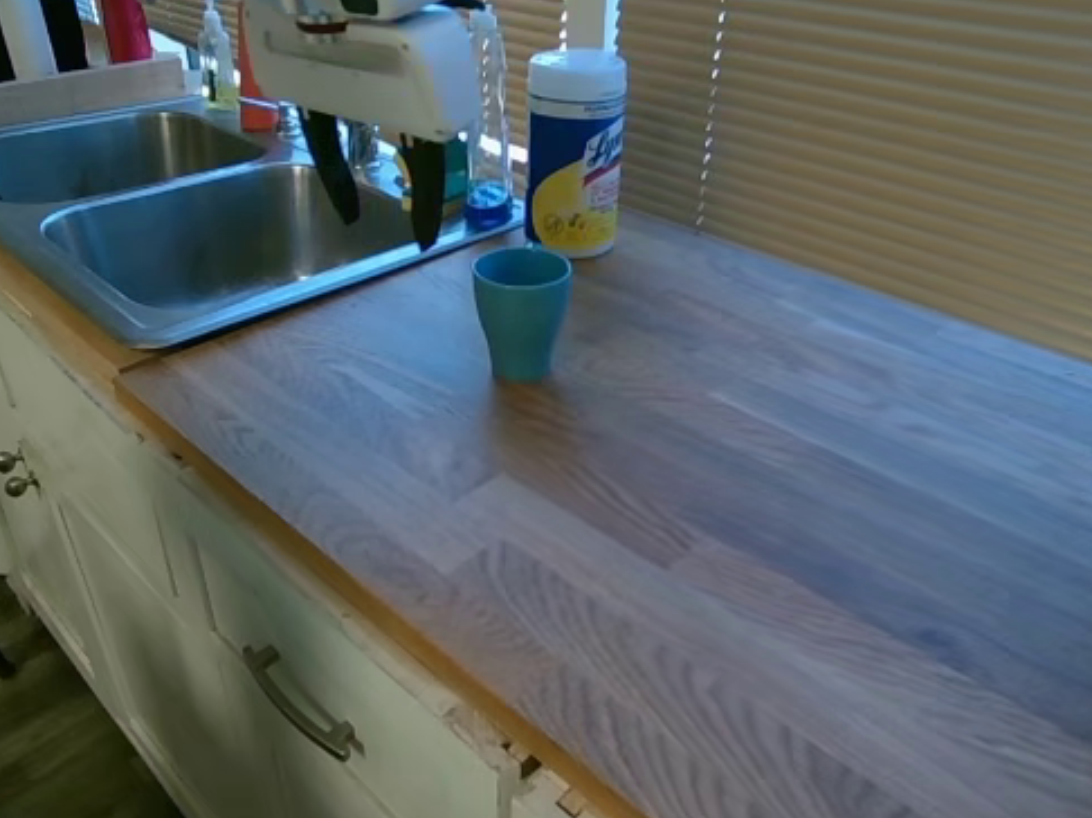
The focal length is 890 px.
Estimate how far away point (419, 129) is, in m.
0.576
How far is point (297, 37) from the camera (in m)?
0.609
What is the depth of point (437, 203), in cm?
64.1
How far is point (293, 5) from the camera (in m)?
0.550
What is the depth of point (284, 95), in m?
0.652
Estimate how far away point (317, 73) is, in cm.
61.1
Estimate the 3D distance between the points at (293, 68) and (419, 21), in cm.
13.8
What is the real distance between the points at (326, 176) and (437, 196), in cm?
10.3
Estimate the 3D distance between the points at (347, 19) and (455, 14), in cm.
6.7
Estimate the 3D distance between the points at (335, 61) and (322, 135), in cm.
7.7
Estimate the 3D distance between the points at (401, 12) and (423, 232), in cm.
16.6
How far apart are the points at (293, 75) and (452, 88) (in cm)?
14.8
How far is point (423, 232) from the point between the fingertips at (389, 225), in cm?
5.2
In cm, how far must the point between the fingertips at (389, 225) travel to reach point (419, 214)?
5.7
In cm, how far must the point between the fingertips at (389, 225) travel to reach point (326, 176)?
6.1
